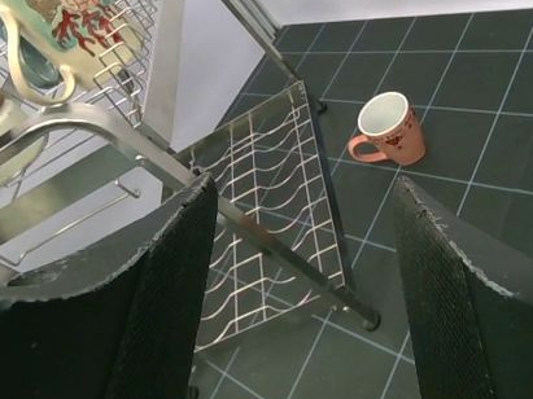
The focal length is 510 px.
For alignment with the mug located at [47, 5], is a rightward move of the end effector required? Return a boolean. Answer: False
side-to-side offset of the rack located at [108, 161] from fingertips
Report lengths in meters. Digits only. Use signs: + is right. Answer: -0.144
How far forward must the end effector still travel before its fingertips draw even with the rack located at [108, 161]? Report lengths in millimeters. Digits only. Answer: 129
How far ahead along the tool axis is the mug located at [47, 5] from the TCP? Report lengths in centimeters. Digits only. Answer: 29.1
